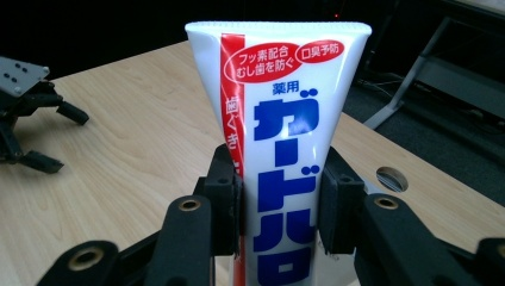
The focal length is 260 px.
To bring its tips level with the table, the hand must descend 8.7 inches.
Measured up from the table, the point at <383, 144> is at 0.0 inches.
